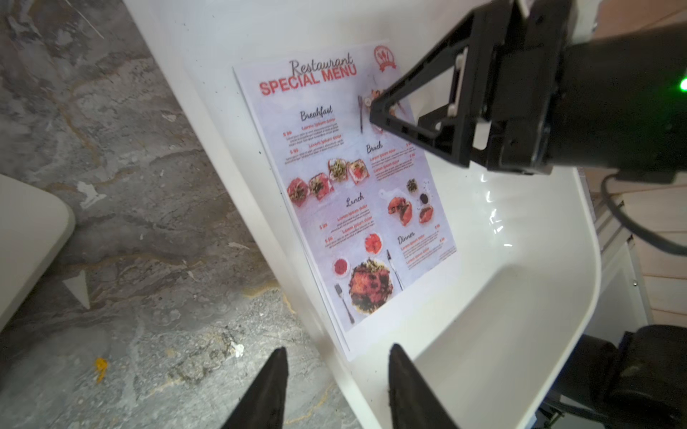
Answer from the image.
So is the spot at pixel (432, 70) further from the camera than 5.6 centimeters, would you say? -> Yes.
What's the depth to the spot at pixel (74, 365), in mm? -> About 129 millimeters.
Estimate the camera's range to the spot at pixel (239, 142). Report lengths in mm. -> About 160 millimeters.
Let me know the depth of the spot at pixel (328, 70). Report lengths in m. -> About 0.186 meters.
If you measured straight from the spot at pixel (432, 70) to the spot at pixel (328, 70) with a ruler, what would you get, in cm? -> About 8.5 centimeters.
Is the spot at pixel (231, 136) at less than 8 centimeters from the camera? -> No.
